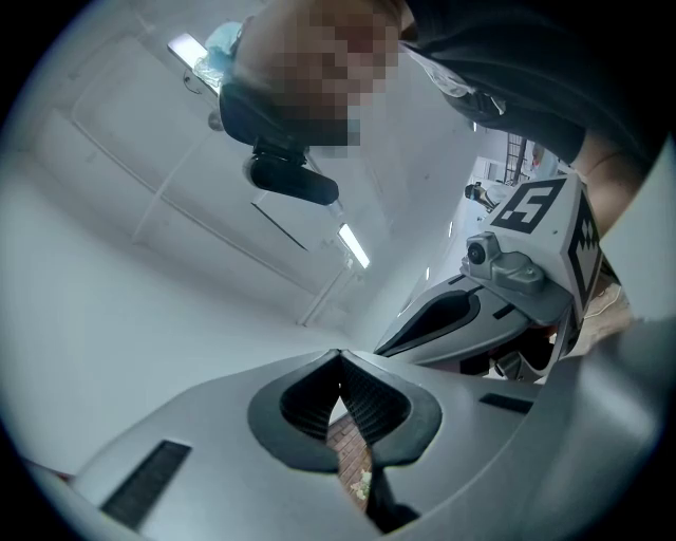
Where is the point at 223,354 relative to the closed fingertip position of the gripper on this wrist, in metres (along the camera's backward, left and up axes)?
(-0.724, 0.748, -0.480)

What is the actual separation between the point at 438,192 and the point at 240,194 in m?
4.768

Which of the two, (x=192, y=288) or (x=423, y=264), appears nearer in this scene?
(x=192, y=288)

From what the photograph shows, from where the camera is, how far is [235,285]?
5.646 ft

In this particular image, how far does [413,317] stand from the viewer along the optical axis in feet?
0.385

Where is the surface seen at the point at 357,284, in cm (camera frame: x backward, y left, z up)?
(-351.0, -43.6, -28.1)

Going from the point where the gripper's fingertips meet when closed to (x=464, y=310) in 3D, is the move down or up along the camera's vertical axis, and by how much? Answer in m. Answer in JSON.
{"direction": "up", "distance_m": 0.024}

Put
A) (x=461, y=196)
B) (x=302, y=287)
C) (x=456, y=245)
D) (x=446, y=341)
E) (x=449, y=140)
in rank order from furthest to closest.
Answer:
(x=456, y=245) → (x=461, y=196) → (x=449, y=140) → (x=302, y=287) → (x=446, y=341)

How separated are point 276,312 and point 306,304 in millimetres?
661

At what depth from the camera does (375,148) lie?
226.3 centimetres

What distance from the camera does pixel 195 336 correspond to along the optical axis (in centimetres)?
76.8

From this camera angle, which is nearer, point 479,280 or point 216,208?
point 479,280

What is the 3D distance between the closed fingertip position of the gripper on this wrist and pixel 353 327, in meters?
3.949

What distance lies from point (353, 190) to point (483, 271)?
105.24 inches

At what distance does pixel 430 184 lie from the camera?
11.657 feet

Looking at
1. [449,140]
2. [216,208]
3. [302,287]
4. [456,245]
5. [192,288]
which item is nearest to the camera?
[192,288]

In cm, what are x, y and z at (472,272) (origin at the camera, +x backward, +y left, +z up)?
(-10.4, -10.6, 0.0)

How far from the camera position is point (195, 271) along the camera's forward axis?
1.334 m

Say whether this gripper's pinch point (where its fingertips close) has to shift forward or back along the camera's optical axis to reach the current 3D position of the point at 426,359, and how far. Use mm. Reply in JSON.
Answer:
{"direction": "back", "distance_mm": 30}

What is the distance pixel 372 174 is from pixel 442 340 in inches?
119.76

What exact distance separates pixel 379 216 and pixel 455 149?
3.275 m

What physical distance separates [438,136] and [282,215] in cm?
438.1

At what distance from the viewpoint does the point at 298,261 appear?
234.3 centimetres

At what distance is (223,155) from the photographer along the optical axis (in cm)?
114.5

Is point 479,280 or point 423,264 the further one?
point 423,264

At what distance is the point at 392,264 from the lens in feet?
13.020

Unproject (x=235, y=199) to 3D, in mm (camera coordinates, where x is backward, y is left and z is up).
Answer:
(-1430, 1086, 773)
